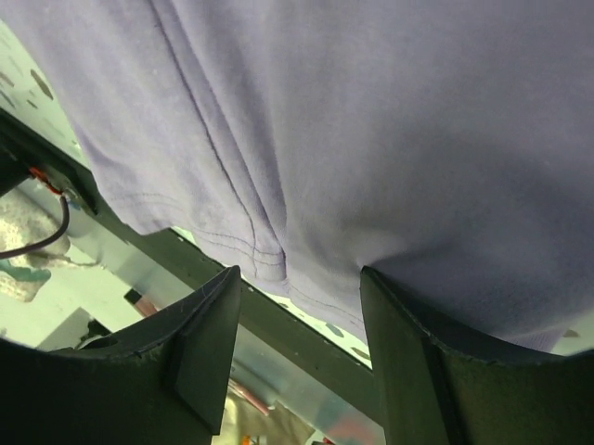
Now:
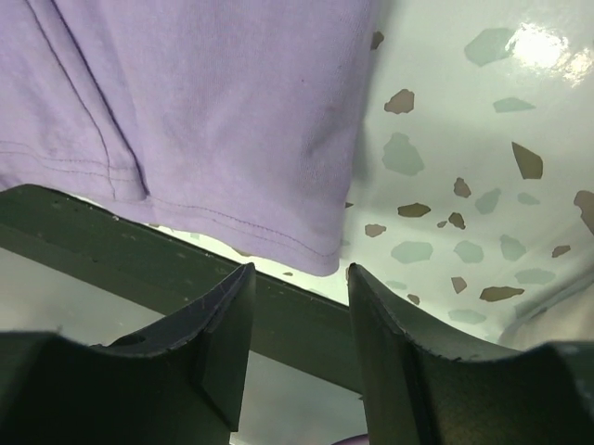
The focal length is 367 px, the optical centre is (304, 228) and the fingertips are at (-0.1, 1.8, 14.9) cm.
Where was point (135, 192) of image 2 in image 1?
[277, 275]
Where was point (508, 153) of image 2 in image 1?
out of view
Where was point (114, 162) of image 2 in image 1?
[260, 246]
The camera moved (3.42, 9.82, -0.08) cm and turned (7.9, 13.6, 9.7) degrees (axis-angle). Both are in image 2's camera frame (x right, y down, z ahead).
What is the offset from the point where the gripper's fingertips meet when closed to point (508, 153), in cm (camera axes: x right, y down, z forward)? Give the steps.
In image 1: out of view, so can't triangulate
Depth by eye ≈ 13.0 cm
Right of the camera = (x - centre x) * depth / focal length = (508 - 304) * 13.0 / 367 = 7.2 cm
Down from the camera = (y - centre y) * depth / focal length = (153 - 228) * 13.0 / 367 = -2.7 cm
From the fingertips = (right, down, depth) - fingertips = (7.2, -2.7, 13.0) - (-0.1, 1.8, 14.9) = (7.3, -4.5, -1.9) cm
Between the fingers? no
